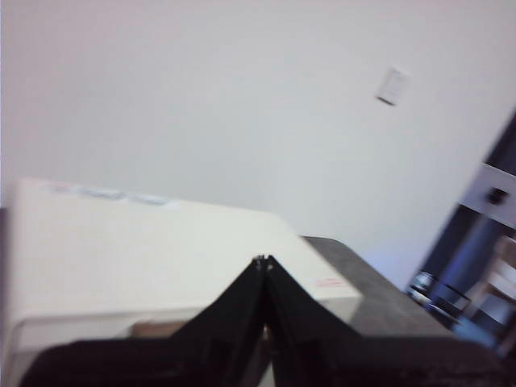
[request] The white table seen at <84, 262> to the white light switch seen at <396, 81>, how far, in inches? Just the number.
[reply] 38.0
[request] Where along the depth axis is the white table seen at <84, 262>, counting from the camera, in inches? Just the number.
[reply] 11.5
